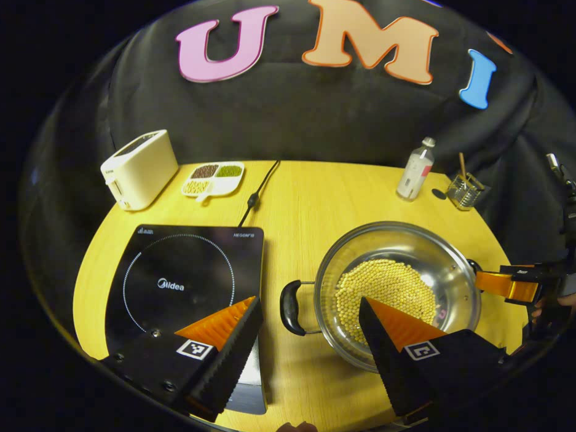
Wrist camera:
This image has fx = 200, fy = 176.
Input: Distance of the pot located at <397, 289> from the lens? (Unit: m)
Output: 0.259
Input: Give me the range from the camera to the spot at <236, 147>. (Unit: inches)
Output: 22.5
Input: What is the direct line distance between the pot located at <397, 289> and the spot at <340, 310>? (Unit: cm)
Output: 10.3
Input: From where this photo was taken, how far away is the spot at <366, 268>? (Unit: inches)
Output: 11.3
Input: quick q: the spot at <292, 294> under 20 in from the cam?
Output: Yes
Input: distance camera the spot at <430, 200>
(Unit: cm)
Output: 46.0
